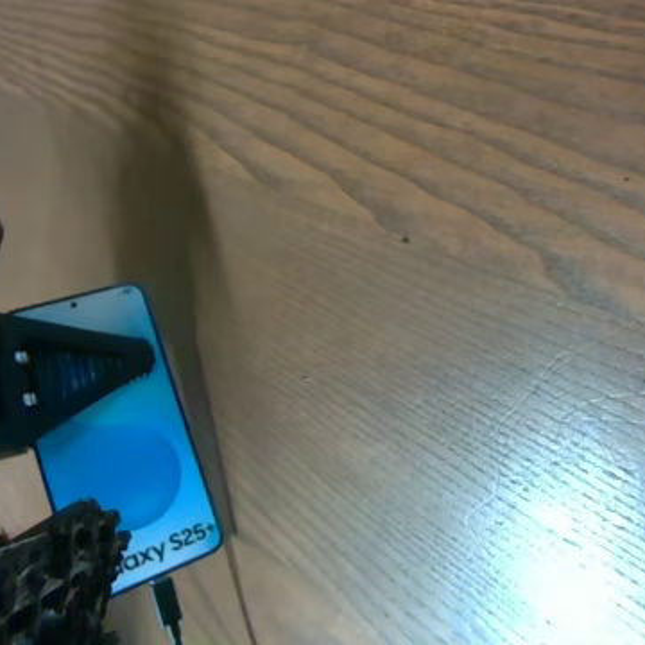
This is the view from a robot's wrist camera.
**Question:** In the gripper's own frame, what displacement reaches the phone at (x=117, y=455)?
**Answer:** Left 0.138 m, down 0.119 m, forward 0.172 m.

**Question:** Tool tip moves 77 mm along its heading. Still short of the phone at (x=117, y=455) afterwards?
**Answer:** Yes.

